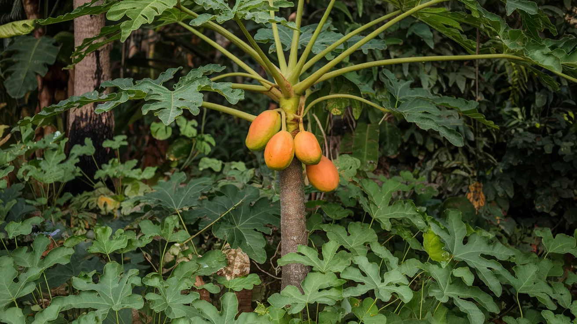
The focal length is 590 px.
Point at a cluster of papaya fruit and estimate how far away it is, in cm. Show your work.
Pixel: (290, 148)
Endpoints: (252, 123), (337, 182)
Size in pixels = √((337 - 252)² + (182 - 123)²) = 103 px
Physical size ≈ 41.4 cm
Depth = focal length · physical size / size in pixels = 590 · 41.4 / 103 = 237.1 cm
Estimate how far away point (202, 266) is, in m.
2.467
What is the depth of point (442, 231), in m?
2.461
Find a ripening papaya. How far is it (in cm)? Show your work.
Pixel: (262, 130)
Endpoints: (249, 149), (275, 111)
Size in pixels = √((275 - 249)² + (149 - 111)²) = 46 px
Physical size ≈ 18.5 cm
Depth = focal length · physical size / size in pixels = 590 · 18.5 / 46 = 237.3 cm
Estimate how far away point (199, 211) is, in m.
2.923
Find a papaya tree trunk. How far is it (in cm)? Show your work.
Pixel: (292, 206)
Endpoints: (290, 98), (301, 291)
Size in pixels = √((301 - 290)² + (291 - 98)²) = 193 px
Physical size ≈ 81.8 cm
Depth = focal length · physical size / size in pixels = 590 · 81.8 / 193 = 250.1 cm
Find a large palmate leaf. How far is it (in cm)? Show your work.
Pixel: (176, 96)
Endpoints: (96, 108), (243, 90)
Size in pixels = √((243 - 96)² + (108 - 90)²) = 148 px
Physical size ≈ 54.2 cm
Depth = focal length · physical size / size in pixels = 590 · 54.2 / 148 = 216.1 cm
